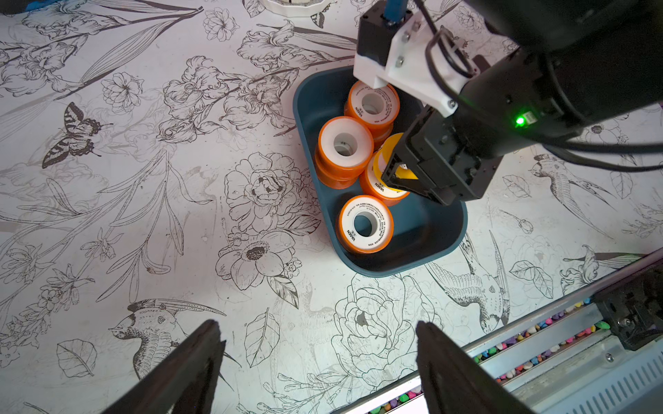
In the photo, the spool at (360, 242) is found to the right of the gripper.
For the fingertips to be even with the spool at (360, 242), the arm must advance 0.172 m.
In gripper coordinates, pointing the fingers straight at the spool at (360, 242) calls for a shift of 0.048 m to the right and 0.082 m down.
